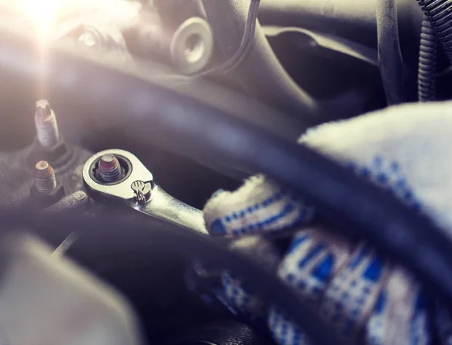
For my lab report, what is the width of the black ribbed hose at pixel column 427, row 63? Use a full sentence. To grasp the black ribbed hose at pixel column 427, row 63, the gripper must open about 12 mm.
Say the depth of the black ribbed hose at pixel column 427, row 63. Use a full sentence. The depth of the black ribbed hose at pixel column 427, row 63 is 502 mm.
